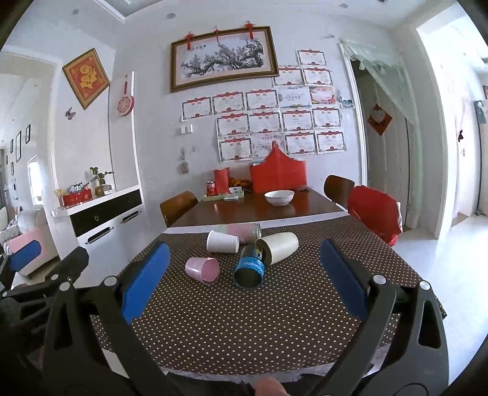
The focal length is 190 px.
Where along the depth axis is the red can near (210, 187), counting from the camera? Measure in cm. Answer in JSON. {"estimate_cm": 144.1}
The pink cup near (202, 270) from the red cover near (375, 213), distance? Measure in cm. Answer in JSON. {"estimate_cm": 74.3}
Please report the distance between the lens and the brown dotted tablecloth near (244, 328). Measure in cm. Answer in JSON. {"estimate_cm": 27.5}
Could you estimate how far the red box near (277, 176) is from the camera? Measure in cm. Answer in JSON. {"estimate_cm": 137.6}
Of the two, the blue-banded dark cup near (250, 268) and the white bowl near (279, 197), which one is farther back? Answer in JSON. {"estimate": "white bowl"}
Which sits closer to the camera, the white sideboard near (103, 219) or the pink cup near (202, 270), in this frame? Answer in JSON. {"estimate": "pink cup"}
